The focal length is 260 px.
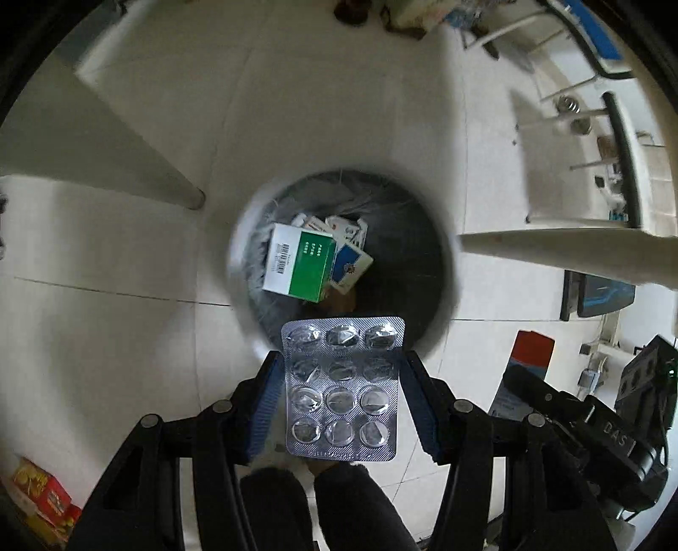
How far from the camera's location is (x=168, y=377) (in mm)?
489

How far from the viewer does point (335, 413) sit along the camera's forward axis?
112 millimetres

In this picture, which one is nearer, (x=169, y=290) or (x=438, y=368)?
(x=169, y=290)

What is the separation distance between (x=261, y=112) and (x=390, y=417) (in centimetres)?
62.4

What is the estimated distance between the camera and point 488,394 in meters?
0.75

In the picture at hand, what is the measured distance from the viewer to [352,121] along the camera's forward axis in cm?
50.8

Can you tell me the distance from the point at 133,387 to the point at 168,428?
642mm

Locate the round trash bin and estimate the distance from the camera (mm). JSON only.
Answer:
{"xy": [343, 259], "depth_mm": 381}

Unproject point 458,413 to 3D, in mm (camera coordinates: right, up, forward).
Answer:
(38, -42, 73)

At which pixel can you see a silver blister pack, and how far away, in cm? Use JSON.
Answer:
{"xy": [342, 388], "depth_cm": 11.4}

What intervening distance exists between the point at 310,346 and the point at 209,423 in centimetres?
6.1

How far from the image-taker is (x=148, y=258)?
45.0cm

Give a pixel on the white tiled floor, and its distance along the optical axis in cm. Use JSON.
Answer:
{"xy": [127, 254], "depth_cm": 43.1}

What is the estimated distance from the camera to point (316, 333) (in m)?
0.12

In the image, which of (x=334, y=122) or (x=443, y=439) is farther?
(x=334, y=122)

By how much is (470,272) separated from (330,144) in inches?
19.30

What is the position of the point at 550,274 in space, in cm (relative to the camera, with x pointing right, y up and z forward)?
(83.8, 5.6, 80.0)

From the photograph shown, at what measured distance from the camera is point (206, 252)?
19.29 inches

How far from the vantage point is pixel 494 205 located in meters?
0.63
